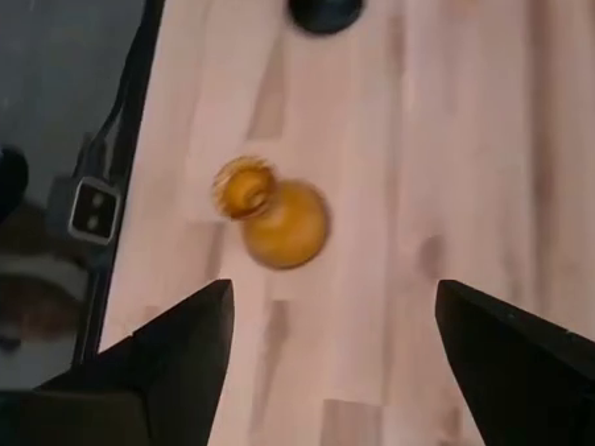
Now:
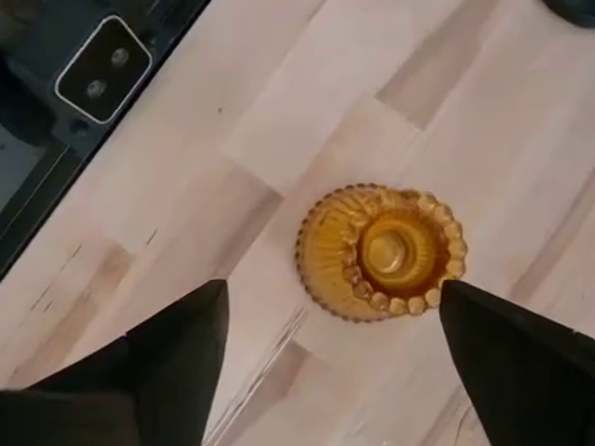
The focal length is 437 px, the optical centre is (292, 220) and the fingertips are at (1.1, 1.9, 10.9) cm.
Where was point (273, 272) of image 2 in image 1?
[242, 267]
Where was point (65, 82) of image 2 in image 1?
[75, 222]
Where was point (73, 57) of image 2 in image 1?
[72, 208]
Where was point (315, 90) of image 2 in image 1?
[212, 155]
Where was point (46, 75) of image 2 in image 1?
[64, 224]
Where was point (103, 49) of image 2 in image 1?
[86, 199]
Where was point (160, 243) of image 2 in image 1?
[172, 290]
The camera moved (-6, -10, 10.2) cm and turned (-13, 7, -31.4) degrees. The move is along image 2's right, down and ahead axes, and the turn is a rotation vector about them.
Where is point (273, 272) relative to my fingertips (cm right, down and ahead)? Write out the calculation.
In image 1: (242, 267)
Lens distortion: small
Corrected for the turn = (242, 267) rotated by (13, -7, 31.4) degrees = (198, 123)
Parallax in y = 123 - 272 = -149 px
Pixels from centre = 123 - 220 = -97 px
Depth = (focal length · move down - pixels from centre · move ahead) / parallax = (437 · (-10) - (-97) · 10.2) / (-149) = (-4370 - (-989.4)) / (-149) = -3380.6 / (-149) = 22.7 cm
Right of the camera = (x - centre x) · depth / focal length = (273 - 292) · 22.7 / 437 = -1.0 cm
Down from the camera = (y - centre y) · depth / focal length = (272 - 220) · 22.7 / 437 = 2.7 cm
Offset = (right, down, depth) - fingertips = (-1.0, 2.7, 22.7) - (1.1, 1.9, 10.9) = (-2.1, 0.8, 11.8) cm
Would closing now pinch that exact spot? no
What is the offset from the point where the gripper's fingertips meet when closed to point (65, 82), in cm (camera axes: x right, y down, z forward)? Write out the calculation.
In image 1: (75, 222)
Lens distortion: small
Corrected for the turn = (75, 222) rotated by (13, -7, 31.4) degrees = (55, -23)
Parallax in y = -23 - 82 = -105 px
Pixels from centre = -23 - 220 = -243 px
Depth = (focal length · move down - pixels from centre · move ahead) / parallax = (437 · (-10) - (-243) · 10.2) / (-105) = (-4370 - (-2478.6)) / (-105) = -1891.4 / (-105) = 18.0 cm
Right of the camera ≈ -9.5 cm
Down from the camera ≈ -5.7 cm
Offset = (right, down, depth) - fingertips = (-9.5, -5.7, 18.0) - (1.1, 1.9, 10.9) = (-10.6, -7.6, 7.1) cm
Would closing now pinch that exact spot? no
